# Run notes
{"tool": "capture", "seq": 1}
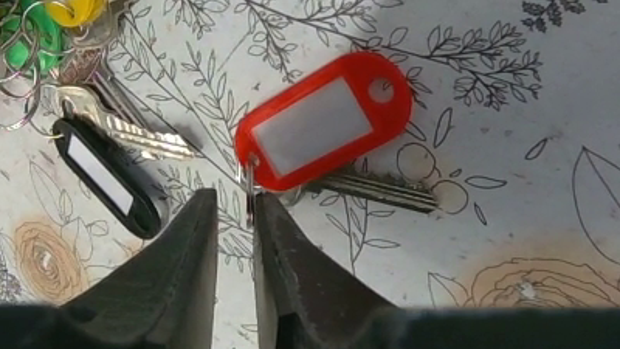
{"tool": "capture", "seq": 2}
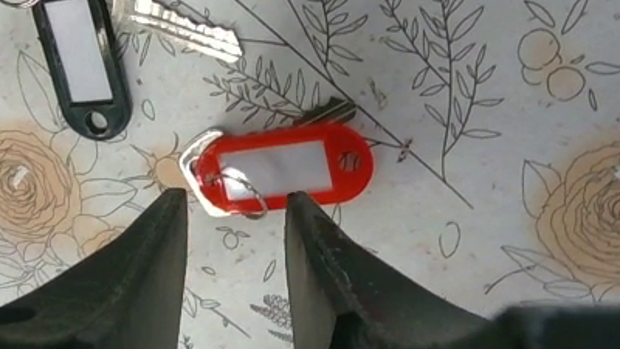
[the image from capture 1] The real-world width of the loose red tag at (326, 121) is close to 0.022 m.
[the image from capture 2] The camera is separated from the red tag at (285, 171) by 0.166 m.
